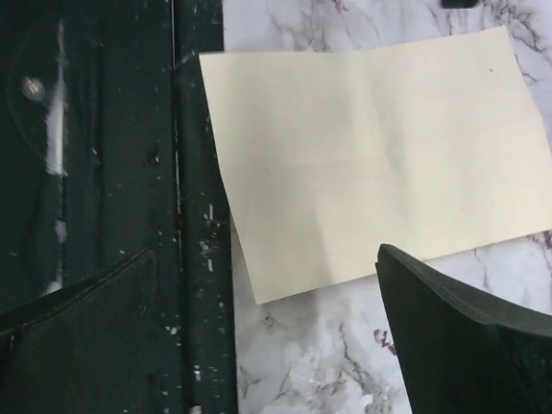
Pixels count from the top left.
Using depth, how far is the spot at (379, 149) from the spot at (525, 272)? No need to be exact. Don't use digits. Twelve centimetres
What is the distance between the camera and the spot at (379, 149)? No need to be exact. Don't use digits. Twenty-four centimetres
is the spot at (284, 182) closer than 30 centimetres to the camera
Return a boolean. True
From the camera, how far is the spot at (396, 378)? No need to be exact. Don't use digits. Twenty-two centimetres
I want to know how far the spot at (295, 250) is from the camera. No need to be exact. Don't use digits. Twenty-two centimetres
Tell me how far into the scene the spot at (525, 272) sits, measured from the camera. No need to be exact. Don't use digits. Twenty-four centimetres
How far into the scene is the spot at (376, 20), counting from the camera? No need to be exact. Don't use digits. Twenty-five centimetres
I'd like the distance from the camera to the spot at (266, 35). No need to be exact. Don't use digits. Twenty-four centimetres
